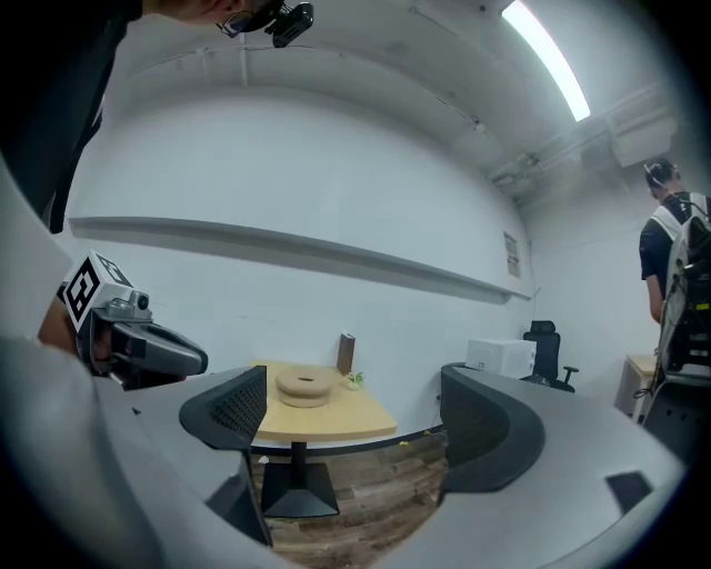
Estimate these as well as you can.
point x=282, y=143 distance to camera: 921 mm
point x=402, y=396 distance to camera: 1132 mm
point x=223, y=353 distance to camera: 809 mm
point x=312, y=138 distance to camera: 999 mm
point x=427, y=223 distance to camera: 1206 mm
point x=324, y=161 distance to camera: 1002 mm
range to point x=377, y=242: 1037 mm
